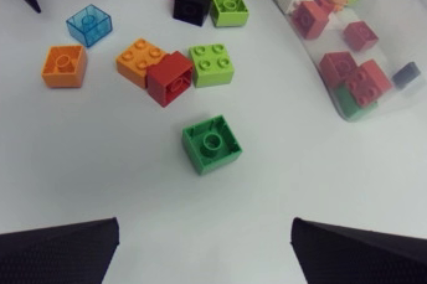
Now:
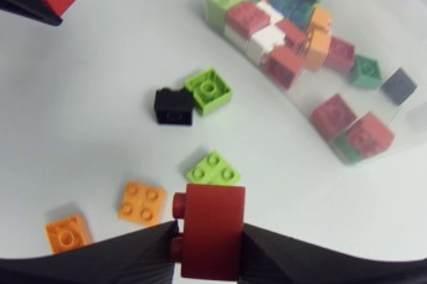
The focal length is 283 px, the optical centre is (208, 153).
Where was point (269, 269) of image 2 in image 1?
on the gripper
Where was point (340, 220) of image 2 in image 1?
[320, 161]
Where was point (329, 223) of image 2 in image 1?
[308, 158]
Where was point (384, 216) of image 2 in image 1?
[366, 184]
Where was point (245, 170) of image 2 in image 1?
[243, 77]
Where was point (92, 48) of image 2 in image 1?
out of view
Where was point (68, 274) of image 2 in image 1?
on the gripper
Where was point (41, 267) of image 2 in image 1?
on the gripper
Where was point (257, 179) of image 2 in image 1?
[251, 89]
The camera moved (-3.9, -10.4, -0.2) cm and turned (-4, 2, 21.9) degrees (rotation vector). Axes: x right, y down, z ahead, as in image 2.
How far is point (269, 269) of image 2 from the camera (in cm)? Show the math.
Same point in image 1: it moves with the camera, so can't triangulate
Depth by eye ≈ 5.8 cm
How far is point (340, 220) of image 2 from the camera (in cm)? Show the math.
Same point in image 1: (320, 161)
Lens distortion: too large to triangulate
Depth by eye ≈ 23.2 cm
